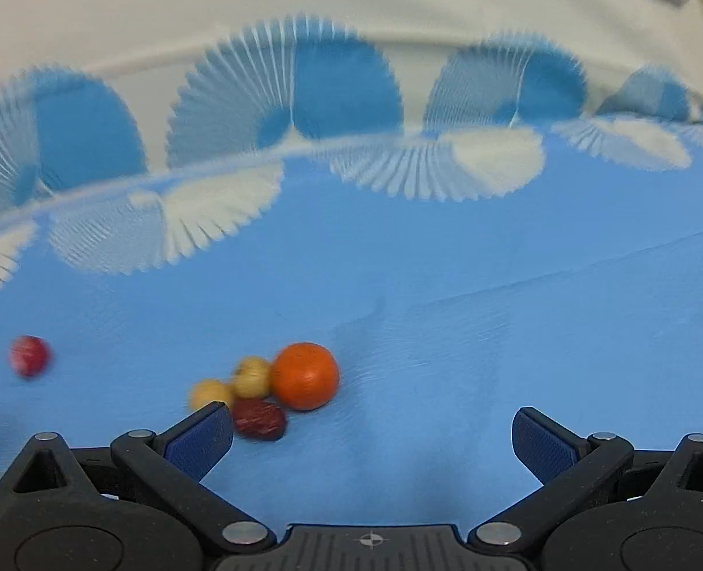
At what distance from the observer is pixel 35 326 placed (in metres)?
0.292

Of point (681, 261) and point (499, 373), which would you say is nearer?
point (499, 373)

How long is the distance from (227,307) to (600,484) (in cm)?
26.6

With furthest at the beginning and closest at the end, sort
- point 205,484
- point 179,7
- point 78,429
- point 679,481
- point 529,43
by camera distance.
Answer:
point 529,43
point 179,7
point 78,429
point 205,484
point 679,481

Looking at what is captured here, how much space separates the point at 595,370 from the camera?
0.228 meters

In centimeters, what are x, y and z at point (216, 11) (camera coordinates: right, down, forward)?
(-14.7, -29.2, 37.5)

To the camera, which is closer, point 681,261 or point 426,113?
point 681,261

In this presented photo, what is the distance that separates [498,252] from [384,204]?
113mm

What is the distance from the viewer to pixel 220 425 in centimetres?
11.9

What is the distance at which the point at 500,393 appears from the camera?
225 millimetres

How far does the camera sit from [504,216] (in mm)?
357

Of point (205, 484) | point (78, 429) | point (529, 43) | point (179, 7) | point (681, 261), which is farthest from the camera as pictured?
point (529, 43)

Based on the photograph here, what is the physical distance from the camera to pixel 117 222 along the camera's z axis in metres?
0.391

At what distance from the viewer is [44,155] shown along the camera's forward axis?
0.380 metres

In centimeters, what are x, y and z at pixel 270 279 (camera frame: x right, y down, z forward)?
(-5.9, -0.5, 31.3)

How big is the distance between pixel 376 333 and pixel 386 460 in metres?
0.087

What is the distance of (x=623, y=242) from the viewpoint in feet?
1.060

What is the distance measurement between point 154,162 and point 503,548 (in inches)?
19.11

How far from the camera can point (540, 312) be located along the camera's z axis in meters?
0.269

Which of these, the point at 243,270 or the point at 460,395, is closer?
the point at 460,395

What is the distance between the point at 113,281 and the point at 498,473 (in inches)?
12.68

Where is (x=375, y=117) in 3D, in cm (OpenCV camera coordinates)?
(2.7, -19.8, 48.2)

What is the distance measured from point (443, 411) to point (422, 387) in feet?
0.064
